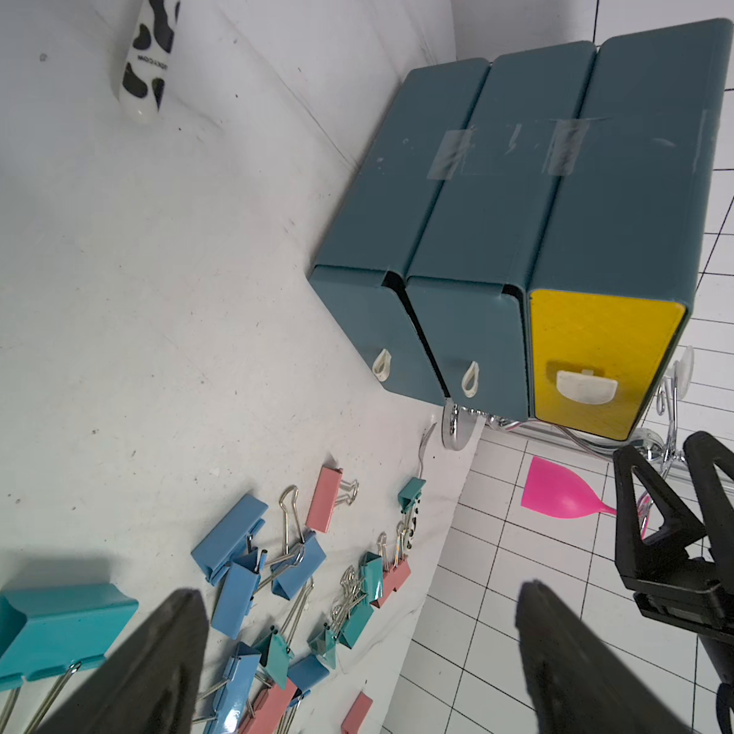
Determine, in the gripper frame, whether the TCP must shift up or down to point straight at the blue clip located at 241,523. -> down
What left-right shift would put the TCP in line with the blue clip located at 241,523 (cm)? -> left 7cm
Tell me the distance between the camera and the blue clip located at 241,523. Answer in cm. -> 28cm
